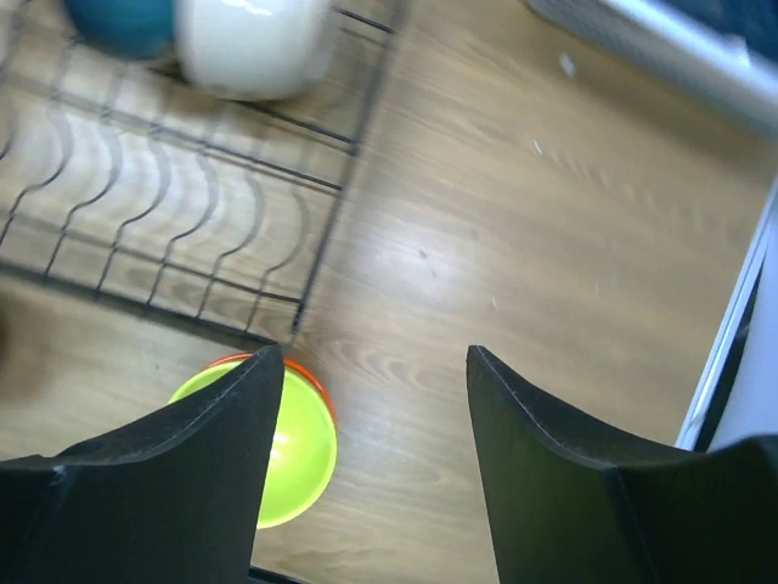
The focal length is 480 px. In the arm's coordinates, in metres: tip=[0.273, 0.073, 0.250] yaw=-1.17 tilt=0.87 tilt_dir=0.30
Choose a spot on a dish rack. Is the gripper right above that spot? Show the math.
Dish rack: pixel (163, 201)
Spot straight below the gripper: (348, 318)
Offset right in the image: about -0.140 m
Offset up in the image: about 0.091 m
Image right, in the arm's axes = (cos(yaw), sin(yaw)) = (cos(-1.17), sin(-1.17)) = (0.390, -0.921)
Image up, in the arm's axes = (-sin(yaw), cos(yaw)) = (0.921, 0.390)
Move = offset right * image right + offset up * image up = -0.140 * (0.390, -0.921) + 0.091 * (0.921, 0.390) = (0.029, 0.164) m
New position = tip + move = (0.273, 0.073) + (0.029, 0.164) = (0.302, 0.237) m
Length of the move = sqrt(0.029^2 + 0.164^2) = 0.167 m
Lined up (within 0.02 m)? 0.167 >= 0.02, so no
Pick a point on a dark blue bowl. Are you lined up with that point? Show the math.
Dark blue bowl: pixel (130, 29)
Spot straight below the gripper: (348, 318)
Offset right in the image: about -0.126 m
Offset up in the image: about 0.171 m
Image right, in the arm's axes = (cos(yaw), sin(yaw)) = (cos(-1.17), sin(-1.17)) = (0.390, -0.921)
Image up, in the arm's axes = (-sin(yaw), cos(yaw)) = (0.921, 0.390)
Move = offset right * image right + offset up * image up = -0.126 * (0.390, -0.921) + 0.171 * (0.921, 0.390) = (0.108, 0.183) m
New position = tip + move = (0.273, 0.073) + (0.108, 0.183) = (0.381, 0.256) m
Length of the move = sqrt(0.108^2 + 0.183^2) = 0.212 m
Lined up (within 0.02 m)? 0.212 >= 0.02, so no
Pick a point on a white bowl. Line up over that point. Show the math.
White bowl: pixel (244, 49)
Spot straight below the gripper: (348, 318)
Offset right in the image: about -0.061 m
Offset up in the image: about 0.158 m
Image right, in the arm's axes = (cos(yaw), sin(yaw)) = (cos(-1.17), sin(-1.17)) = (0.390, -0.921)
Image up, in the arm's axes = (-sin(yaw), cos(yaw)) = (0.921, 0.390)
Move = offset right * image right + offset up * image up = -0.061 * (0.390, -0.921) + 0.158 * (0.921, 0.390) = (0.122, 0.118) m
New position = tip + move = (0.273, 0.073) + (0.122, 0.118) = (0.395, 0.191) m
Length of the move = sqrt(0.122^2 + 0.118^2) = 0.170 m
Lined up already (within 0.02 m)? 0.170 >= 0.02, so no
